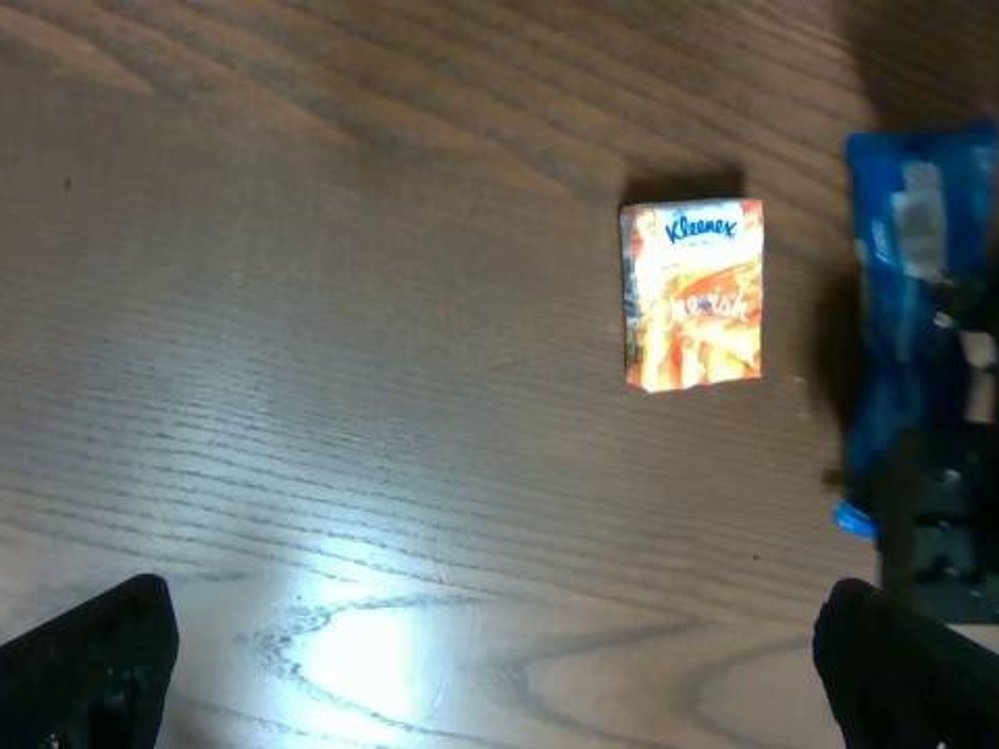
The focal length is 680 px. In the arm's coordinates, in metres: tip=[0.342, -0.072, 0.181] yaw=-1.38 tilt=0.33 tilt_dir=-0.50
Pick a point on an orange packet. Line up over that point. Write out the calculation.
Orange packet: at (692, 242)
Spot straight below the gripper: (388, 367)
Error right in the picture ≈ 0.115 m
Error up in the picture ≈ 0.051 m
Picture right, in the arm's axes = (cos(yaw), sin(yaw)) = (cos(-1.38), sin(-1.38)) = (0.190, -0.982)
Picture up, in the arm's axes = (-sin(yaw), cos(yaw)) = (0.982, 0.190)
Move = error right · picture right + error up · picture up = 0.115 · (0.190, -0.982) + 0.051 · (0.982, 0.190) = (0.072, -0.103) m
Target = tip + move = (0.342, -0.072) + (0.072, -0.103) = (0.414, -0.175) m
Length of the move = √(0.072² + (-0.103)²) = 0.126 m
Lined up already (within 0.02 m)? 0.126 ≥ 0.02, so no
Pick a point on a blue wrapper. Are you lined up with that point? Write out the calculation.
Blue wrapper: at (925, 173)
Spot straight below the gripper: (388, 367)
Error right in the picture ≈ 0.226 m
Error up in the picture ≈ 0.082 m
Picture right, in the arm's axes = (cos(yaw), sin(yaw)) = (cos(-1.38), sin(-1.38)) = (0.190, -0.982)
Picture up, in the arm's axes = (-sin(yaw), cos(yaw)) = (0.982, 0.190)
Move = error right · picture right + error up · picture up = 0.226 · (0.190, -0.982) + 0.082 · (0.982, 0.190) = (0.123, -0.206) m
Target = tip + move = (0.342, -0.072) + (0.123, -0.206) = (0.465, -0.278) m
Length of the move = √(0.123² + (-0.206)²) = 0.240 m
Lined up (within 0.02 m)? 0.240 ≥ 0.02, so no
